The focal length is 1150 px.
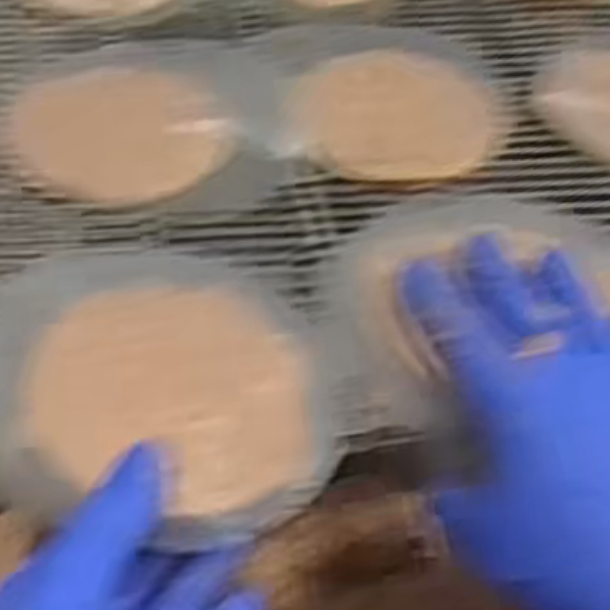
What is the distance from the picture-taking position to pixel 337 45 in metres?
0.535

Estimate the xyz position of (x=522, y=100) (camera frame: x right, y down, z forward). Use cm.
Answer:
(9.4, -8.9, 52.1)

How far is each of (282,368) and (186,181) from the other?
0.113 meters

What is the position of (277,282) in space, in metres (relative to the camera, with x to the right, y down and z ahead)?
(-0.010, -0.008, 0.417)

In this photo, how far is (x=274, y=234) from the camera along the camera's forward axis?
1.455 ft

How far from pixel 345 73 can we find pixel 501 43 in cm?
8.4

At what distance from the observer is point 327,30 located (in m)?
0.550

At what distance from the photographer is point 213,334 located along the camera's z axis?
0.392 m

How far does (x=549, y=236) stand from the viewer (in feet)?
1.427

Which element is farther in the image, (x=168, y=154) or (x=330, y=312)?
(x=168, y=154)

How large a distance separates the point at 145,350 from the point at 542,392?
12.7cm

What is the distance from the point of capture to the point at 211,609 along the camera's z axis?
361mm

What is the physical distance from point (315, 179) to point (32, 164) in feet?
0.371

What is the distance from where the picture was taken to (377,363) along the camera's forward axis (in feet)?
1.278

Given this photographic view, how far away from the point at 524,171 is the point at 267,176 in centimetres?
10.5

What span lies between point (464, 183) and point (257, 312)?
0.392 feet

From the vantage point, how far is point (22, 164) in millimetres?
447

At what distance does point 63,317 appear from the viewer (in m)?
0.386

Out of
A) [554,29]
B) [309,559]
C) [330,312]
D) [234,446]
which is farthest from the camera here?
[309,559]

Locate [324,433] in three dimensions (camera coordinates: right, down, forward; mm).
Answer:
(6, 41, 364)

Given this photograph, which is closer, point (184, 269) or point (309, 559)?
point (184, 269)

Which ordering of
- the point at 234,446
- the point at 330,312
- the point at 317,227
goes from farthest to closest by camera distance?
1. the point at 317,227
2. the point at 330,312
3. the point at 234,446
